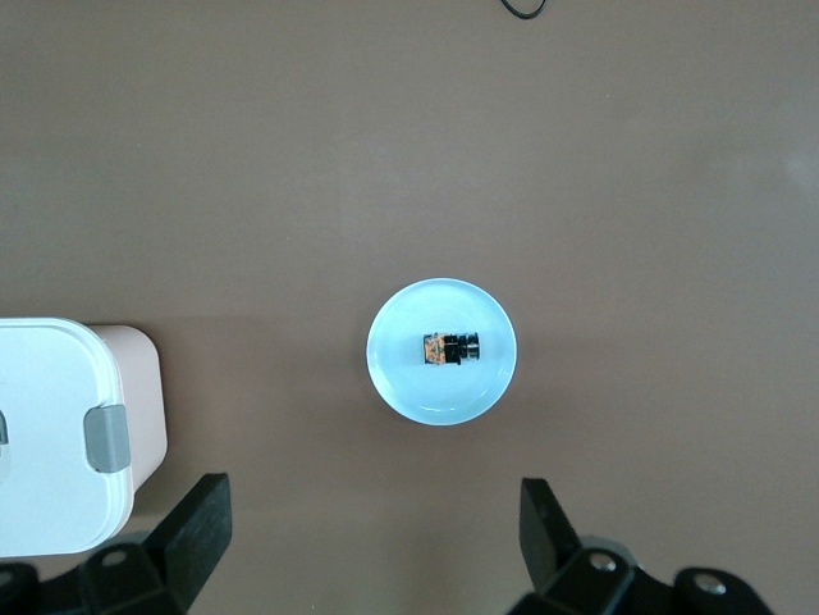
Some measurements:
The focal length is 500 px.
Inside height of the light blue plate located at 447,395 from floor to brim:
15mm
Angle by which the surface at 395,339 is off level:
4°
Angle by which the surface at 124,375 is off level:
74°
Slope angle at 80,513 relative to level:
2°
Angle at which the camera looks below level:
84°
